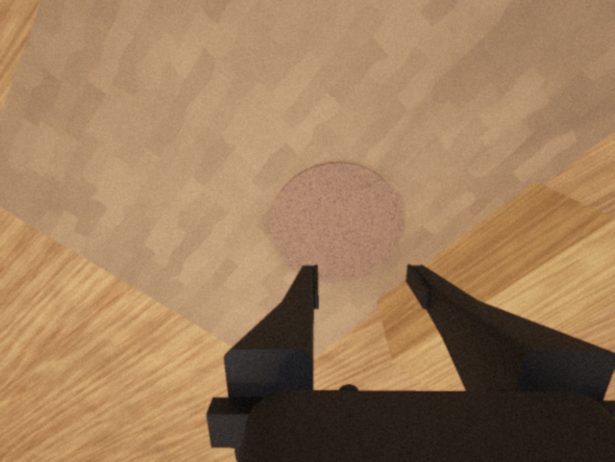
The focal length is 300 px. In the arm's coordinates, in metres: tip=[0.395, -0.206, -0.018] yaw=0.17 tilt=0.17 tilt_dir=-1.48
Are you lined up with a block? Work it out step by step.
Block: pixel (513, 271)
Where the gripper would land: (349, 215)
Gap right in the image ~ 0.094 m
Gap up in the image ~ -0.014 m
Image right, in the arm's axes = (cos(yaw), sin(yaw)) = (cos(0.17), sin(0.17)) = (0.986, 0.169)
Image up, in the arm's axes = (-sin(yaw), cos(yaw)) = (-0.169, 0.986)
Move = gap right * image right + gap up * image up = 0.094 * (0.986, 0.169) + (-0.014) * (-0.169, 0.986) = (0.095, 0.002) m
Goal = tip + move = (0.395, -0.206) + (0.095, 0.002) = (0.490, -0.204) m
Distance to move = sqrt(0.095**2 + 0.002**2) = 0.095 m
Lined up (within 0.02 m)? 0.095 >= 0.02, so no
